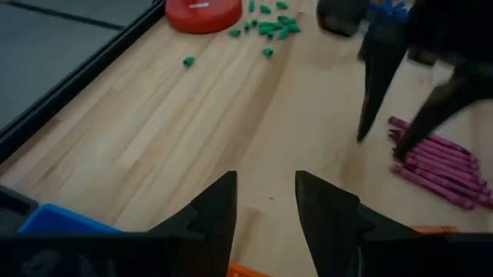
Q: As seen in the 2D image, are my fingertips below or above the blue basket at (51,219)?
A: Above.
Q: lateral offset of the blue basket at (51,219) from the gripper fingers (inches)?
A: Left by 7.1 in.
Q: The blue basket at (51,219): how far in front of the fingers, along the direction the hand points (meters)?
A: About 0.080 m.
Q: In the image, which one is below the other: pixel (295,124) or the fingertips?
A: The fingertips.
